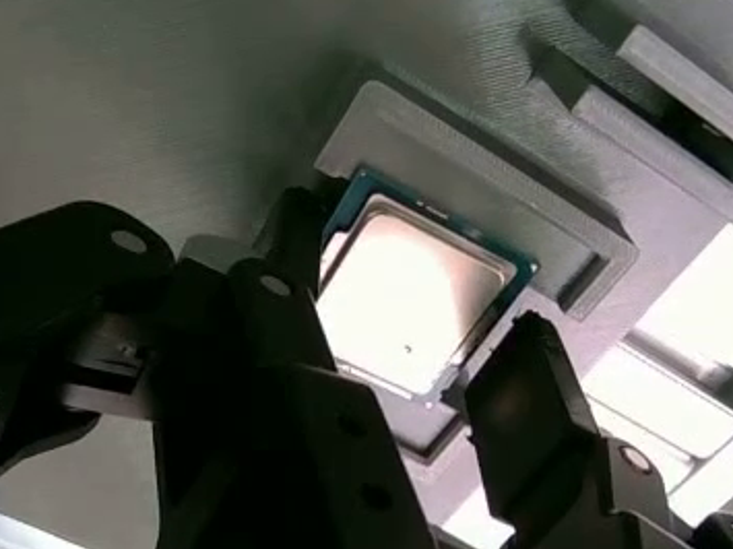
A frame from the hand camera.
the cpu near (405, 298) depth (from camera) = 14.7 centimeters.
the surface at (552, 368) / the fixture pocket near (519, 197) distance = 3.0 centimeters.
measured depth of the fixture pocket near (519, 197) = 14.3 centimeters.
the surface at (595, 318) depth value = 16.6 centimeters.
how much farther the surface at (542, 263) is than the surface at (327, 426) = 6.5 centimeters.
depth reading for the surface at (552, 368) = 13.4 centimeters.
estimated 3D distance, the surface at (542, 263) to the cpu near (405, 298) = 2.6 centimeters.
